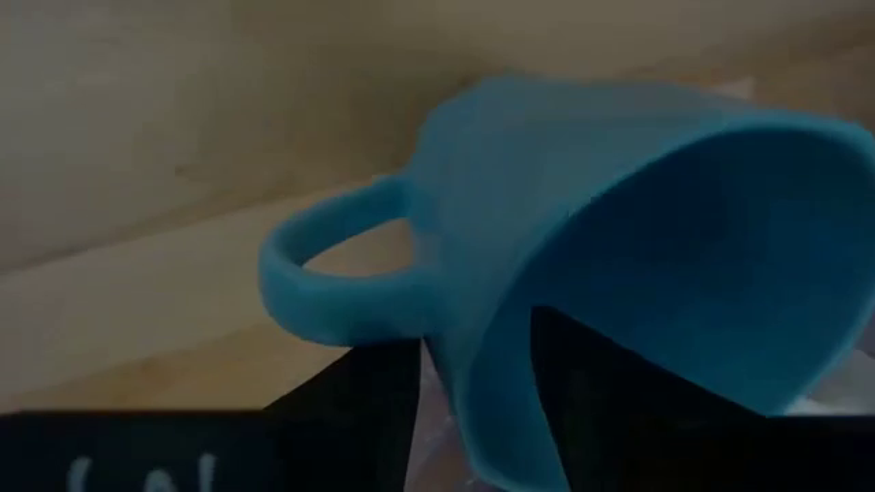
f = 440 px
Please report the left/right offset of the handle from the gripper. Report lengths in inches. left by 1.1 inches
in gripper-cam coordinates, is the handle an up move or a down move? up
